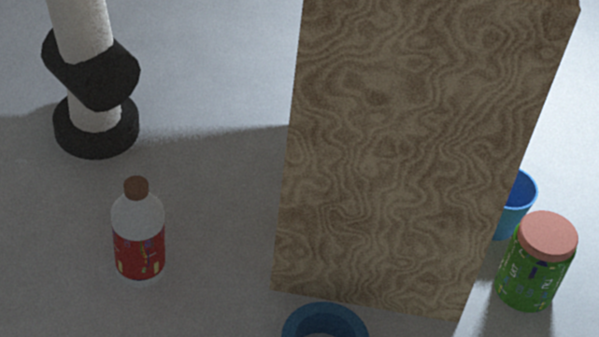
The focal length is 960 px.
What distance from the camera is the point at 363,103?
997mm

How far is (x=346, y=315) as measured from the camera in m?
1.193

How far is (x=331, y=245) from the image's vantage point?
3.869 feet

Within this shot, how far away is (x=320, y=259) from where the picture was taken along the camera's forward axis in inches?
47.36

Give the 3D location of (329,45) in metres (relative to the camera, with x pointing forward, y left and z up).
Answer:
(0.946, -0.029, 0.122)

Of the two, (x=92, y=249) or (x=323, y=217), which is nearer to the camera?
(x=323, y=217)

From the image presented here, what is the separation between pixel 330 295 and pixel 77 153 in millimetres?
427

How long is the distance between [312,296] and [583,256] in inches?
15.56

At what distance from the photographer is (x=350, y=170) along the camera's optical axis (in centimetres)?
107.4

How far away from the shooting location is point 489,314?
4.177 feet

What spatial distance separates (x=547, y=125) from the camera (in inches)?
60.06

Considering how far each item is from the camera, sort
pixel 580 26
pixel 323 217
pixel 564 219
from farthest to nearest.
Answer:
pixel 580 26
pixel 564 219
pixel 323 217

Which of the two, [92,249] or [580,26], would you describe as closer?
[92,249]

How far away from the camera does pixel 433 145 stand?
1027 millimetres

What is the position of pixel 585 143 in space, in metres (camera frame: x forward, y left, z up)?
(1.506, -0.447, 0.039)

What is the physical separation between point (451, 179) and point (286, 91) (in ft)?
1.696

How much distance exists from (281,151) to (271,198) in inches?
3.69

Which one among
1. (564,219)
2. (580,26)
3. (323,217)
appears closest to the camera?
(323,217)

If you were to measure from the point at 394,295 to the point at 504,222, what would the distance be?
0.199 meters

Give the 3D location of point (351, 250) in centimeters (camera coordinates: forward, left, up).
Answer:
(118.0, -6.4, -10.1)

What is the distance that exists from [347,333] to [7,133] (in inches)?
23.45

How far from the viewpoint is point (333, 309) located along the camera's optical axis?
1198mm
